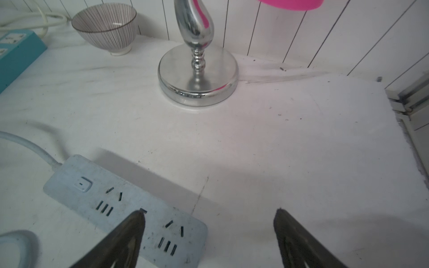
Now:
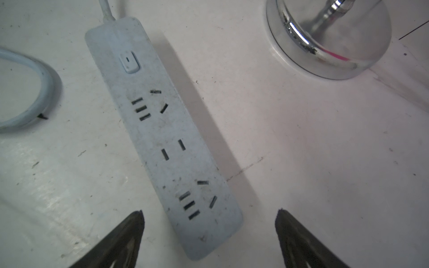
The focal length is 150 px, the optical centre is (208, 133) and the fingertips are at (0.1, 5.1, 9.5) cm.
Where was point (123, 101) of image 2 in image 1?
[90, 212]
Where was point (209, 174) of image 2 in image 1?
[170, 215]
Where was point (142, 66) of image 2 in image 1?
[93, 180]
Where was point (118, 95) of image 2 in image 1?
[84, 211]
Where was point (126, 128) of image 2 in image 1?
[101, 229]
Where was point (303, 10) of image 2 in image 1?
[180, 80]
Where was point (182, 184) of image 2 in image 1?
[155, 235]
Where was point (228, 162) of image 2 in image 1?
[187, 196]
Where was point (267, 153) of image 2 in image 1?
[210, 172]
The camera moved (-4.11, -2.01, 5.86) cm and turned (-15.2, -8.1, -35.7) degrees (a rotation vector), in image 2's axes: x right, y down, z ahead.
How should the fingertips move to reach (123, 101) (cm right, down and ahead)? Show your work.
Same point in image 1: (90, 212)
Lens distortion: small
With the camera's turn undone = (90, 212) rotated by (15.2, 8.1, 35.7) degrees = (114, 99)
Shift in x = 114 − 123 = -9 px, too small to triangulate
Depth ≈ 10.2 cm
Right of the camera ≈ -5.7 cm
Down from the camera ≈ -2.0 cm
Offset = (right, down, depth) − fingertips = (-5.7, -2.0, 10.2) − (0.1, 5.1, 9.5) = (-5.8, -7.1, 0.7) cm
Would the fingertips close on that exact spot? no
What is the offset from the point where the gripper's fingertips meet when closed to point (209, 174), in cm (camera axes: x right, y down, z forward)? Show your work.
Same point in image 1: (170, 215)
Lens distortion: small, but non-square pixels can throw off triangulation
Depth ≈ 10.1 cm
Right of the camera ≈ 0.0 cm
Down from the camera ≈ 2.6 cm
Offset = (right, down, depth) − fingertips = (0.0, 2.6, 10.1) − (0.1, 5.1, 9.5) = (-0.1, -2.5, 0.6) cm
Would the fingertips close on that exact spot? no
